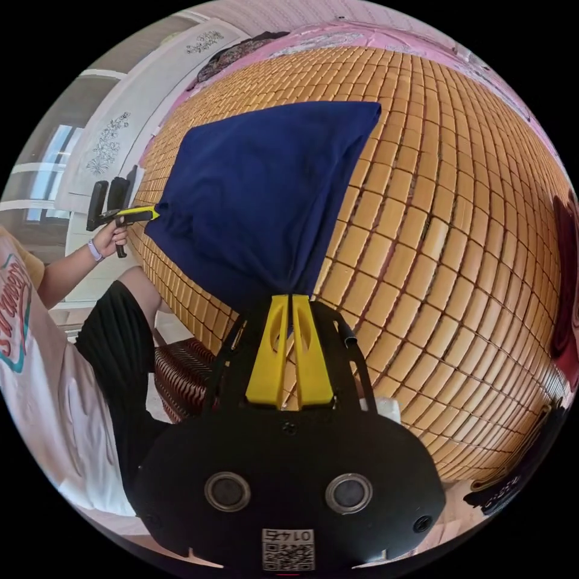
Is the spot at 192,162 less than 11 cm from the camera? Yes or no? no
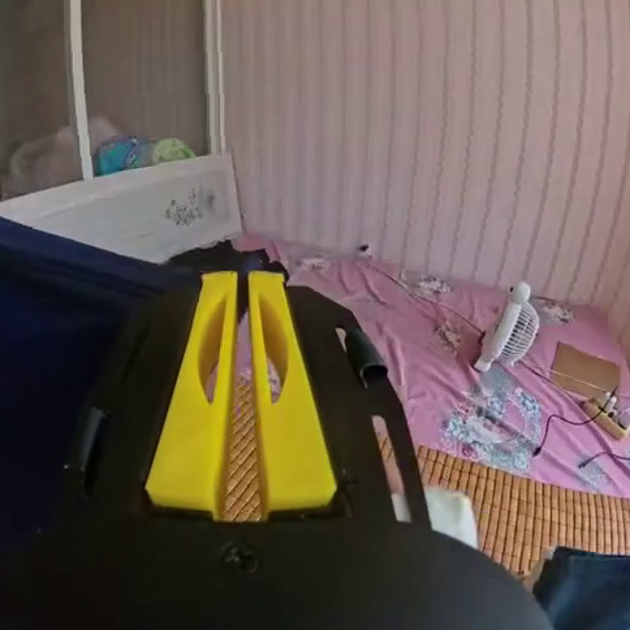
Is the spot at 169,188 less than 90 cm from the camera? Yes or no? no
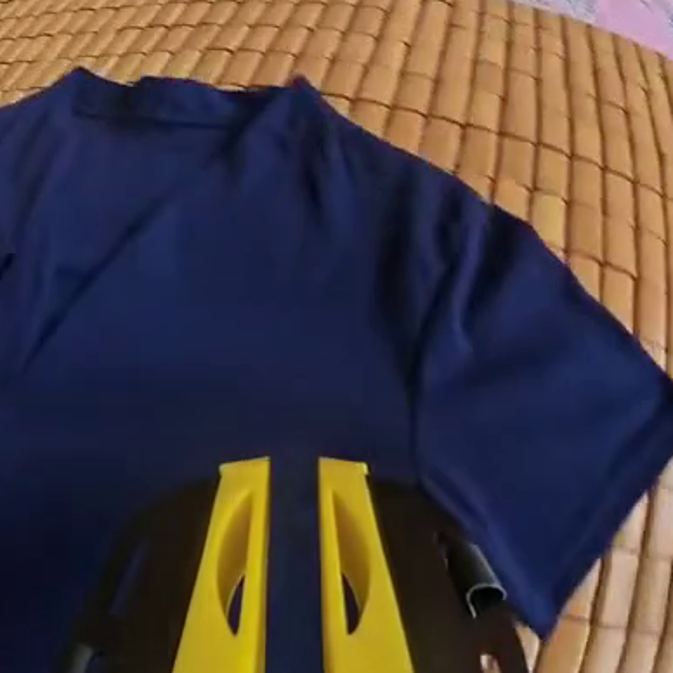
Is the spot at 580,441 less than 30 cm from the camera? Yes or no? yes
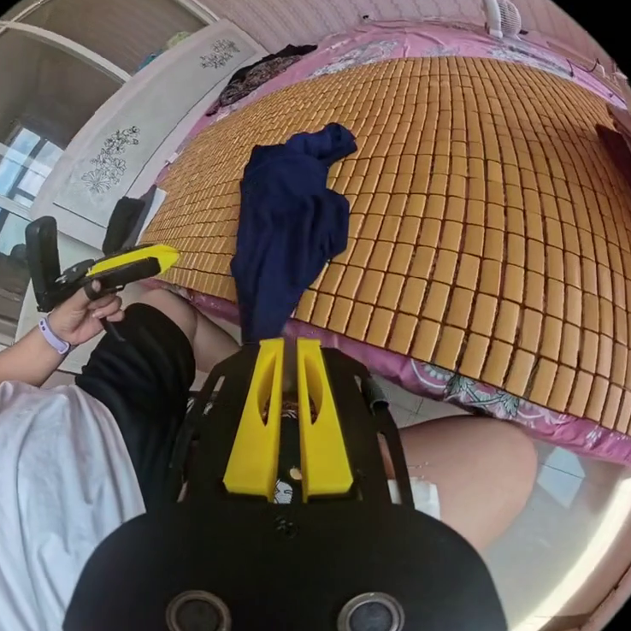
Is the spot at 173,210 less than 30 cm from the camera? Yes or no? no
